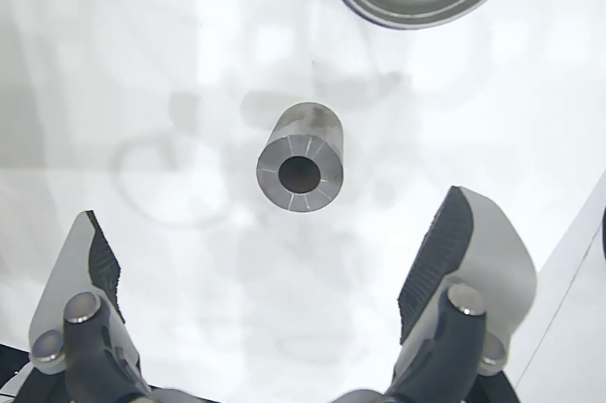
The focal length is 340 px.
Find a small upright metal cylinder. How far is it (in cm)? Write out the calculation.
Position in the image: (297, 167)
Endpoints: (259, 157), (342, 157)
Apparent size = 342 - 259 = 83 px
Real size ~ 3.6 cm
Depth = focal length * real size / apparent size = 340 * 3.6 / 83 = 14.7 cm
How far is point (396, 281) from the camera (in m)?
0.234
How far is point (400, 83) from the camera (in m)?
0.170
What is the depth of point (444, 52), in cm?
15.9
